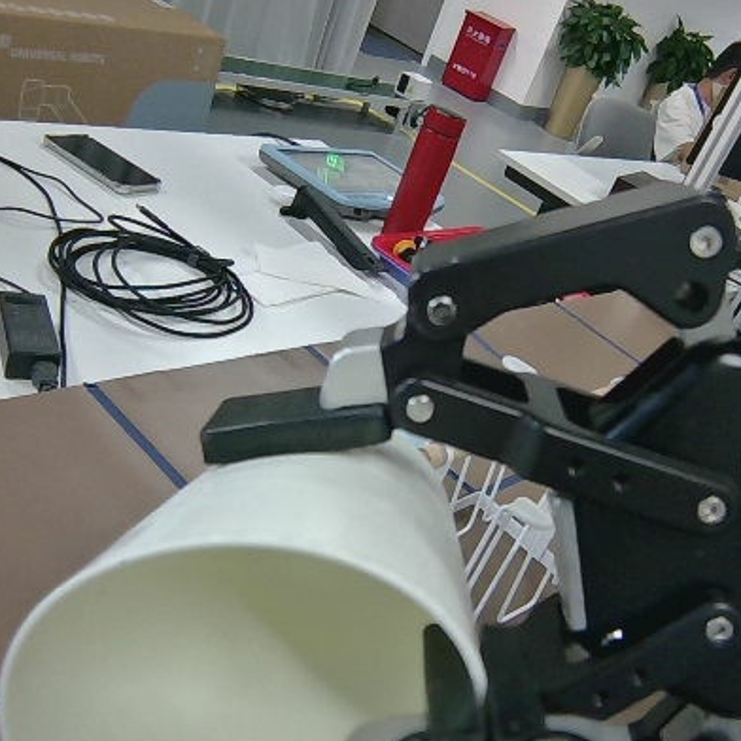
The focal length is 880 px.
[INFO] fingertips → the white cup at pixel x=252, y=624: 64 mm
